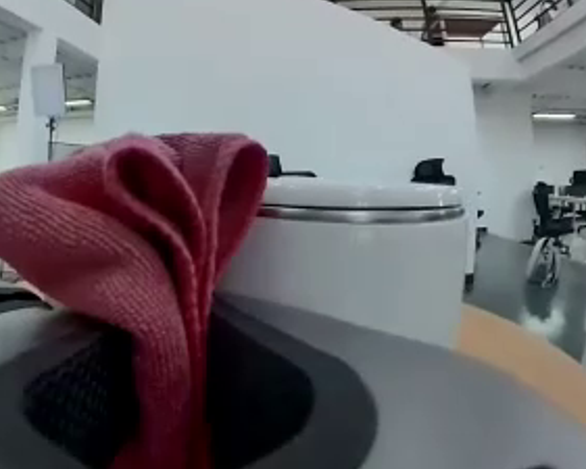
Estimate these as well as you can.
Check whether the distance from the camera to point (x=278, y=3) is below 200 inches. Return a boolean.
true

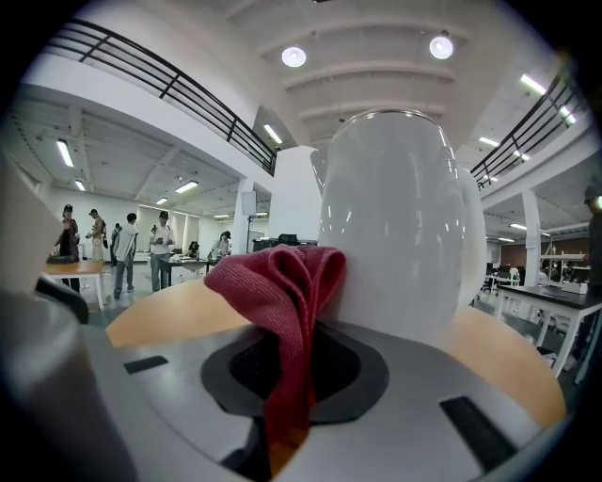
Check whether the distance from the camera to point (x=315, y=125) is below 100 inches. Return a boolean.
false

